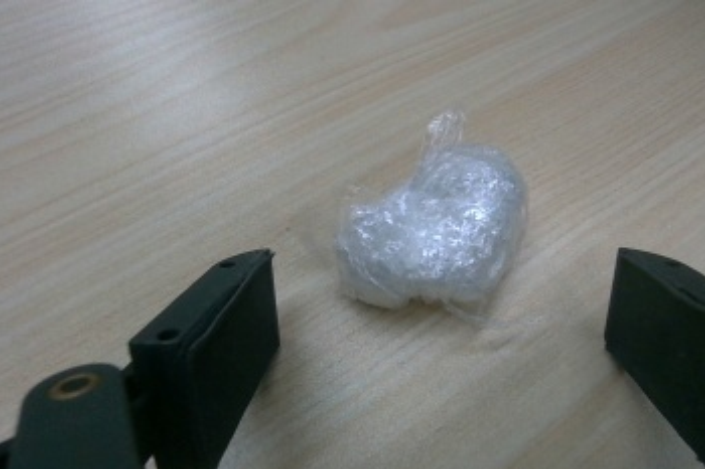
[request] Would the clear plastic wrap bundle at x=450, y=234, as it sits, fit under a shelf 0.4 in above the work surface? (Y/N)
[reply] N
